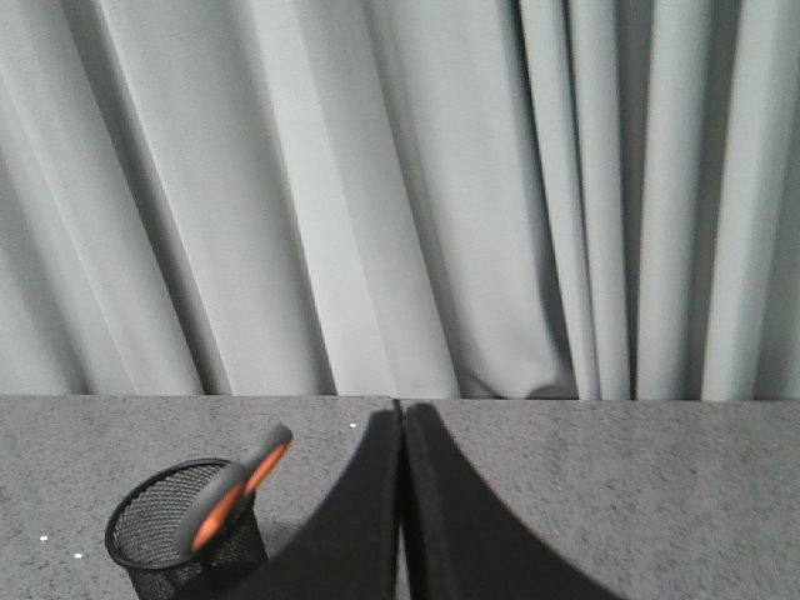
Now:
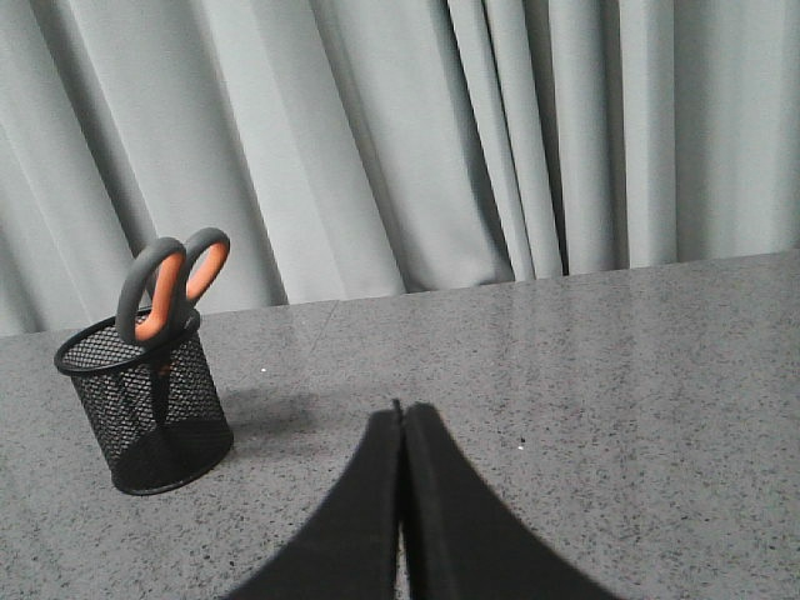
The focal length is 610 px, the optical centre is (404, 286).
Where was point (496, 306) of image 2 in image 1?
[556, 434]
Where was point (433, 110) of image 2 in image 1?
[503, 218]
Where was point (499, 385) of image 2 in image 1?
hidden
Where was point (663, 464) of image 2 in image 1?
out of view
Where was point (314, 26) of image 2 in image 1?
[384, 130]
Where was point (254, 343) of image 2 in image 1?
[301, 449]
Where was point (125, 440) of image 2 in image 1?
out of view
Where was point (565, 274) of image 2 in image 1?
[631, 389]
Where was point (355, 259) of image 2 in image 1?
[409, 360]
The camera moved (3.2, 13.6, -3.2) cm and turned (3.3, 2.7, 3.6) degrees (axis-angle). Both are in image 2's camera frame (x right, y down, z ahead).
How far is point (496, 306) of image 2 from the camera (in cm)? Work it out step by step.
Same point in image 1: (556, 434)
Lens distortion: small
Without the rotation = (556, 434) rotated by (-3.3, -2.7, -3.6) degrees = (538, 461)
Disparity in y = 461 - 306 = 155 px
Pixels from centre = 461 - 286 = 175 px
Depth = (focal length × move down - pixels from centre × move ahead) / disparity = (610 × 13.6 - 175 × (-3.2)) / 155 = (8296 - (-560)) / 155 = 8856 / 155 = 57.1 cm
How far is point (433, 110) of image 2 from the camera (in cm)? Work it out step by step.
Same point in image 1: (503, 218)
Lens distortion: small
Without the rotation = (503, 218) rotated by (-3.3, -2.7, -3.6) degrees = (470, 249)
Disparity in y = 249 - 110 = 139 px
Pixels from centre = 249 - 286 = -37 px
Depth = (focal length × move down - pixels from centre × move ahead) / disparity = (610 × 13.6 - (-37) × (-3.2)) / 139 = (8296 - 118.4) / 139 = 8177.6 / 139 = 58.8 cm
